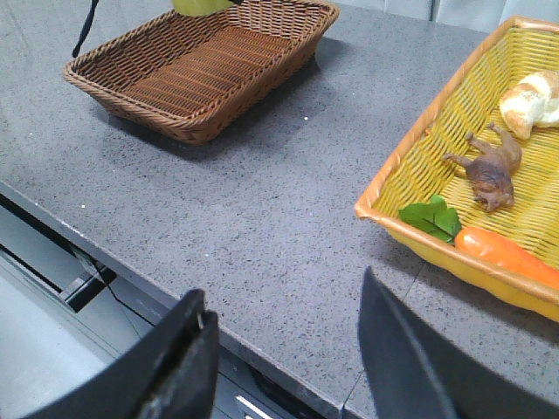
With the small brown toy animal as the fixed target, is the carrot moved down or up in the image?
up

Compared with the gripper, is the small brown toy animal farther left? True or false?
false

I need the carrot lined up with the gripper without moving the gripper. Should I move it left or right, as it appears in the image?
left

